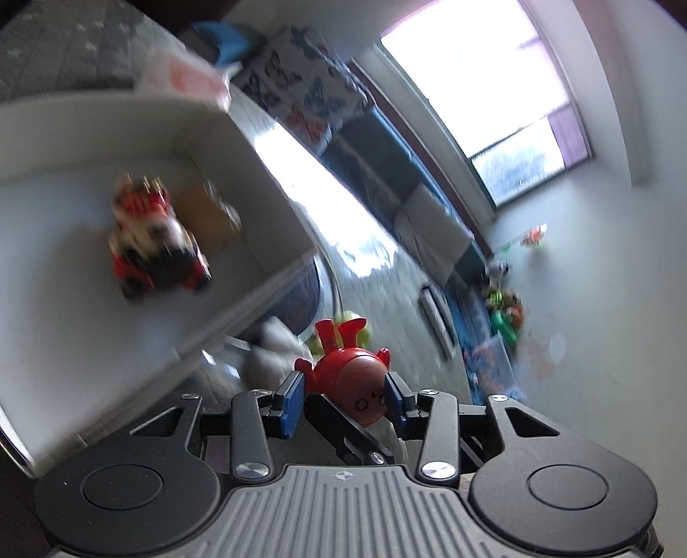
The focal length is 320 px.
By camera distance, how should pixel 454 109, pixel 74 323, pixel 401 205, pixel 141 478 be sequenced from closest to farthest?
pixel 141 478, pixel 74 323, pixel 401 205, pixel 454 109

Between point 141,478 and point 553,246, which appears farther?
point 553,246

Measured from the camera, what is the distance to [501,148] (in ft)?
8.21

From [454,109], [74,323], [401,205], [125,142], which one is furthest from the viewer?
[454,109]

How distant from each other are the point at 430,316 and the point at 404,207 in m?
1.51

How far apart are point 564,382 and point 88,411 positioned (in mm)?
2288

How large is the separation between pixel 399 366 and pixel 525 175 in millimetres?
3079

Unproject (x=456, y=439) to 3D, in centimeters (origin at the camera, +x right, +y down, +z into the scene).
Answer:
(2.8, 3.5, 7.1)

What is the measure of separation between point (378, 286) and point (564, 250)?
2.40m

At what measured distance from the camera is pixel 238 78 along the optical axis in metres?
1.15

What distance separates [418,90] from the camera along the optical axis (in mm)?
2170

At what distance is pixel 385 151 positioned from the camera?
70.60 inches

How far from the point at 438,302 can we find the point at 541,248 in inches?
86.58

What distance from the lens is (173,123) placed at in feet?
0.74

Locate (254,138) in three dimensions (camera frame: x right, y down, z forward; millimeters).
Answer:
(-140, -245, 428)

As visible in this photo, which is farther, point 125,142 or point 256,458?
point 125,142

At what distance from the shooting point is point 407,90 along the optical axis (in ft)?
6.81

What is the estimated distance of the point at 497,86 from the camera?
2080 mm

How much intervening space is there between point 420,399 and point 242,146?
0.912 feet

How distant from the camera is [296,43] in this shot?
1.16m

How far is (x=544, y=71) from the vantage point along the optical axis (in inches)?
72.55

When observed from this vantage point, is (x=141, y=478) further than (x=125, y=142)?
No

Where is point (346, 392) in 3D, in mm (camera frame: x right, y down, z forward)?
(0, 41, 136)
